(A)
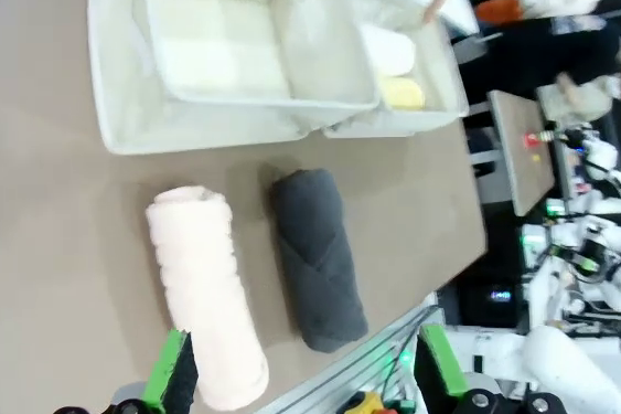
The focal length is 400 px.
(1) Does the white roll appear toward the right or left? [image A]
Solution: left
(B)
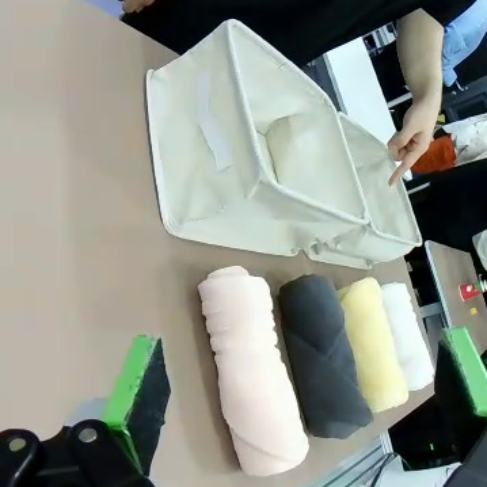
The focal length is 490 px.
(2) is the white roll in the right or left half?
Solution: right
